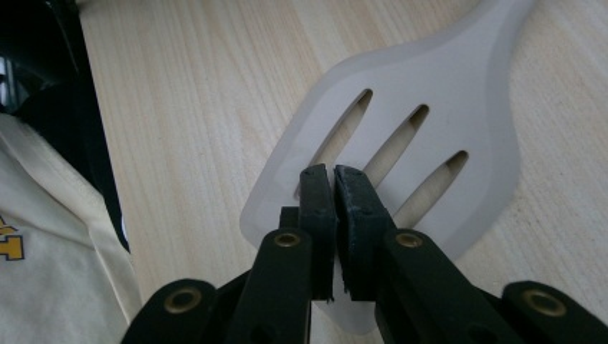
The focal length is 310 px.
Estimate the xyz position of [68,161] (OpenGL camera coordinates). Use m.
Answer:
(-0.153, 0.007, -0.201)

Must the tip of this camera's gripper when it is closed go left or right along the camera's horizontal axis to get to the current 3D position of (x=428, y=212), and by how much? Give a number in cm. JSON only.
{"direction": "right", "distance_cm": 3.5}

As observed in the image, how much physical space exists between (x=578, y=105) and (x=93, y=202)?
24.3cm

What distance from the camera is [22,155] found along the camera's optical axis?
0.197 m

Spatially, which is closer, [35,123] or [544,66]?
[544,66]

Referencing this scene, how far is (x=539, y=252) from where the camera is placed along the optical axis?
0.325 feet

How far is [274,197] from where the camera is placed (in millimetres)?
119

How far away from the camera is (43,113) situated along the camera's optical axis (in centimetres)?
21.5

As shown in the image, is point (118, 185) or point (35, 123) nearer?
point (118, 185)

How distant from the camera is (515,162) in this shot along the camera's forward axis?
105 mm

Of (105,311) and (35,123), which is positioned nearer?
(105,311)

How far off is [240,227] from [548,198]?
109 millimetres

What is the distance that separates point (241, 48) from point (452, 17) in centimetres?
8.9

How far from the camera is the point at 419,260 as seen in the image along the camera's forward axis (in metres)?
0.062

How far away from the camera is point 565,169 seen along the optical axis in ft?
0.334

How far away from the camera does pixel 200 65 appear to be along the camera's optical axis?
144 mm

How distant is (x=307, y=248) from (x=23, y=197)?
0.660 feet

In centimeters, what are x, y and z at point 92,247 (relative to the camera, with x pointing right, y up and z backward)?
(-12.3, -4.4, -18.1)

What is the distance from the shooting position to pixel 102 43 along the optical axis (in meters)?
0.162

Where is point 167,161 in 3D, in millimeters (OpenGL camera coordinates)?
(-61, 5, -139)

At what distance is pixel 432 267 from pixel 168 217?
0.111 metres

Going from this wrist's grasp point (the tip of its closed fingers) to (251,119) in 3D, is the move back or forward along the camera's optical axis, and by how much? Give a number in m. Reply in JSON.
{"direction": "forward", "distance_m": 0.020}

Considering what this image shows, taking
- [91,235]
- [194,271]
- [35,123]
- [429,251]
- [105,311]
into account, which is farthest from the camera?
[35,123]

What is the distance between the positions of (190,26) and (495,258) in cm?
16.1

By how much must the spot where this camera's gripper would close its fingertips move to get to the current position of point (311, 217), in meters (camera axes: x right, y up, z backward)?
(-0.007, -0.004, 0.038)

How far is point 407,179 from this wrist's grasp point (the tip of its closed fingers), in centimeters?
2.8

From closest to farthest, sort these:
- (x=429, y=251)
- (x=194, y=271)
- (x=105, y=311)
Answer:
(x=429, y=251) < (x=194, y=271) < (x=105, y=311)
